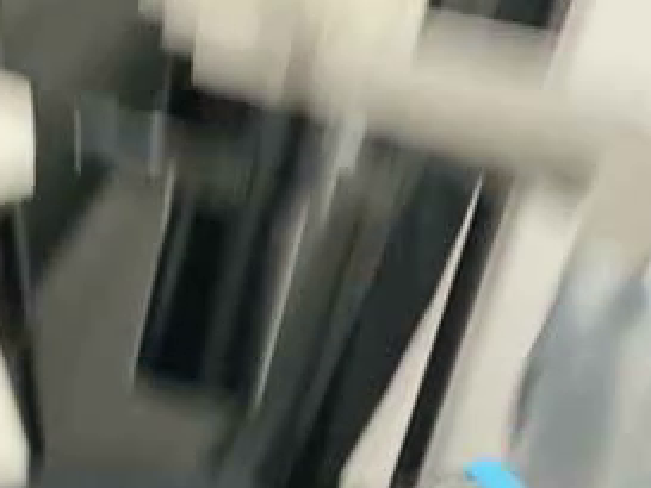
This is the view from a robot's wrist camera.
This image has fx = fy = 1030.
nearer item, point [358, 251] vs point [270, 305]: point [270, 305]
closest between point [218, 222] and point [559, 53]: point [218, 222]
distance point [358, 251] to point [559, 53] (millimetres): 295
